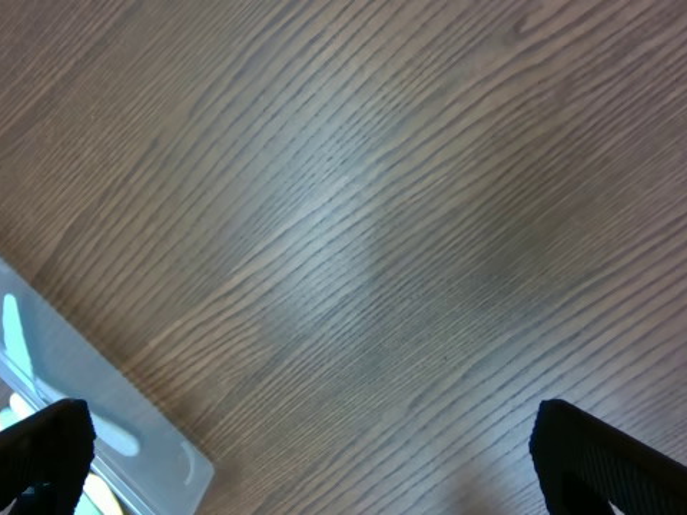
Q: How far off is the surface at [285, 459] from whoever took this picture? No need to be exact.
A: around 38 centimeters
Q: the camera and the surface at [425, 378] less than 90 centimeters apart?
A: yes
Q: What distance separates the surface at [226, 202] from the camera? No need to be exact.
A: around 36 centimeters
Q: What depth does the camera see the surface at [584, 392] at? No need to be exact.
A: around 35 centimeters
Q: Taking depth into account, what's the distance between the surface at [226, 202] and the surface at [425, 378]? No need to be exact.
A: around 20 centimeters
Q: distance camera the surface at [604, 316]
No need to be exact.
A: around 34 centimeters
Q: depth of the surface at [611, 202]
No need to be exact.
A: around 33 centimeters
